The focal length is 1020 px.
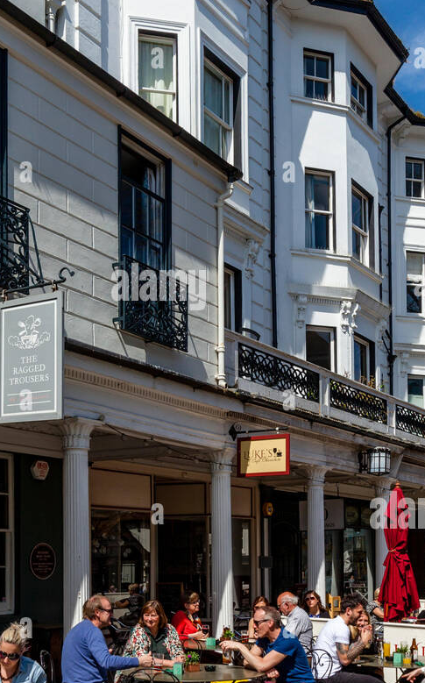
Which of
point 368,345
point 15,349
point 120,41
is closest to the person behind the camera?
point 15,349

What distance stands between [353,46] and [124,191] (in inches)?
493

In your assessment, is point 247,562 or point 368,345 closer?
point 247,562

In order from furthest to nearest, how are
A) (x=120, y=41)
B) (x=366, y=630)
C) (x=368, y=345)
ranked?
(x=368, y=345)
(x=120, y=41)
(x=366, y=630)

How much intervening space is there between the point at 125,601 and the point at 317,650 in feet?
21.1

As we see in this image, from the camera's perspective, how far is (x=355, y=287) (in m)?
23.4

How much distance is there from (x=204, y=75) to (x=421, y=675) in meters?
10.7

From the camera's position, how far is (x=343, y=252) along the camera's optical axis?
23099mm

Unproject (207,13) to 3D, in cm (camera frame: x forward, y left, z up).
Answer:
(1771, 9, 569)

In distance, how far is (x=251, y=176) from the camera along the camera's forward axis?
67.9ft

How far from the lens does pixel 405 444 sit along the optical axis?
22.7 m

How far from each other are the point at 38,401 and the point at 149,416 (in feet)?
12.8

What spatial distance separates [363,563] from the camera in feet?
87.9

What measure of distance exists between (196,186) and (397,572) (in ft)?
23.3

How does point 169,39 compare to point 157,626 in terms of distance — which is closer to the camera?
point 157,626

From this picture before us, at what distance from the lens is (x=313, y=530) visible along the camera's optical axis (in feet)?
61.5

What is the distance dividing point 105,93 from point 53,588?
23.7 ft

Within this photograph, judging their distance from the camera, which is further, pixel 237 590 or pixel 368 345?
pixel 368 345

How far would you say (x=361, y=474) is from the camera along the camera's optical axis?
2096 cm

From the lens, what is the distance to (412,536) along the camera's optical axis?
1169 inches

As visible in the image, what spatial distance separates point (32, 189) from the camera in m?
11.6

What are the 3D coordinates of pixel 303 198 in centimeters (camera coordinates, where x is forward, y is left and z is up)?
(2257, -200, 314)

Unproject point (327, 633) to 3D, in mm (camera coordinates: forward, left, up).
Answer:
(11724, -1297, -3306)
